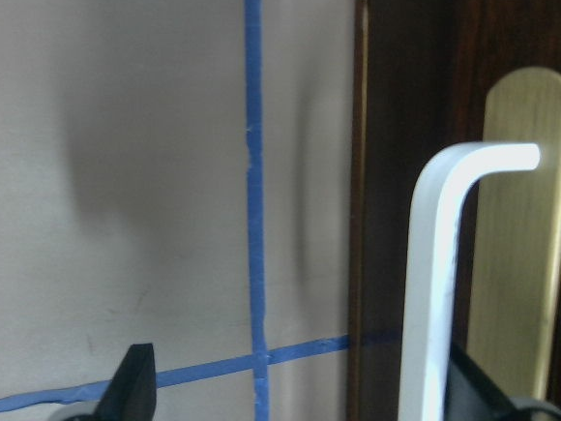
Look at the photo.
- Tell me the horizontal and vertical moves to align the end effector with the white handle seen at (446, 179). Give it in meters. No need to be exact.
- right: 0.04 metres and up: 0.06 metres
